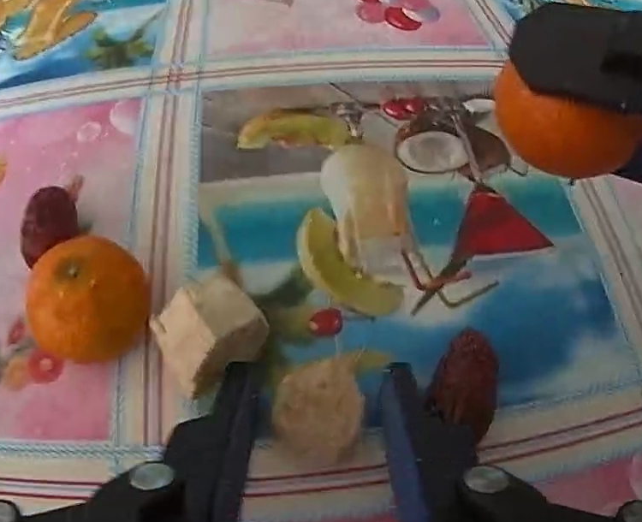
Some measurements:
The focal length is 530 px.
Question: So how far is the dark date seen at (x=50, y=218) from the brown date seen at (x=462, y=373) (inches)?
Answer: 4.5 inches

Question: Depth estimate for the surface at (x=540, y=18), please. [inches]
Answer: 3.3 inches

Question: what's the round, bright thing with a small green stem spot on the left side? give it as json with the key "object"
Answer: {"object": "orange"}

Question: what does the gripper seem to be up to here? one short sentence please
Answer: it seems to be reaching to pick up a small pale tan piece from the patterned tablecloth.

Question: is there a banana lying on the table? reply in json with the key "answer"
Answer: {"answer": "no"}

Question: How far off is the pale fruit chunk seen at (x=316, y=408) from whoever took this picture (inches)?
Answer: 4.3 inches

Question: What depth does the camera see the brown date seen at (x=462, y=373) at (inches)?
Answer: 4.5 inches

